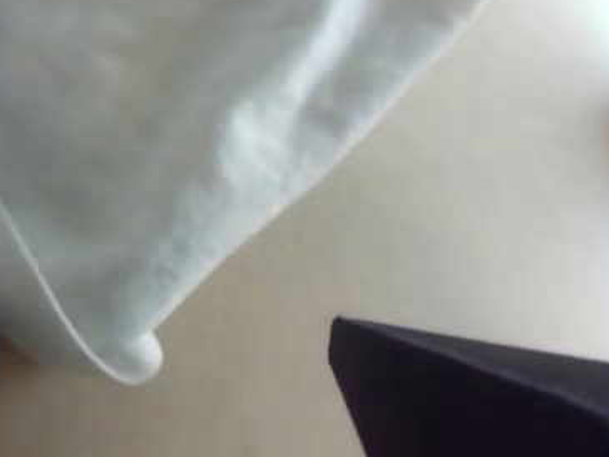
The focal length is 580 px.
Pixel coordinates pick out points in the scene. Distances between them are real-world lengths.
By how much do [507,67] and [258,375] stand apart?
0.647 feet

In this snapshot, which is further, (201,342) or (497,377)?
(201,342)

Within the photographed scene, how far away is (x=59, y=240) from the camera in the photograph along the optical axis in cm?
12.3

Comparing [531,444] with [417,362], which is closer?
[531,444]

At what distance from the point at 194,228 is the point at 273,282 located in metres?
0.033

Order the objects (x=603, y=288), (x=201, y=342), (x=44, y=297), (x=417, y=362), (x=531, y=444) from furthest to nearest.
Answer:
(x=603, y=288) > (x=201, y=342) > (x=44, y=297) > (x=417, y=362) > (x=531, y=444)

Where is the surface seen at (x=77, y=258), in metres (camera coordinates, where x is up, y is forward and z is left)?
(-0.007, 0.123, 0.051)

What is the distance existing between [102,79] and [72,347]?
0.069m

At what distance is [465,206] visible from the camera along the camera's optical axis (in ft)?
0.685

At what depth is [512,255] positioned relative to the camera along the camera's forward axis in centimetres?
21.3

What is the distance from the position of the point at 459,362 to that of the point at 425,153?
0.464 feet

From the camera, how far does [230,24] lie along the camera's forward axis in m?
0.160

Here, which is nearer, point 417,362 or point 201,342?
point 417,362

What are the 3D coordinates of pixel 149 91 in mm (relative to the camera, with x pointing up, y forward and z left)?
(36, 143, 40)

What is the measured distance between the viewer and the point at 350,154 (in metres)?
0.190

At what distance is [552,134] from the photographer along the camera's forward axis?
0.856 ft

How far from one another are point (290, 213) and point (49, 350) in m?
0.080

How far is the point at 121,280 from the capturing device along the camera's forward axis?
125mm

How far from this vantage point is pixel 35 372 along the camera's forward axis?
0.393 ft

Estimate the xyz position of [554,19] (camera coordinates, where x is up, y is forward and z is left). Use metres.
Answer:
(0.122, 0.318, -0.162)

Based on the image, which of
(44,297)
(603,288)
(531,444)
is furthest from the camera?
(603,288)

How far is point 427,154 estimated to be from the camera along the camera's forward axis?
0.685 ft

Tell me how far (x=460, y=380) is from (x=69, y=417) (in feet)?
0.295
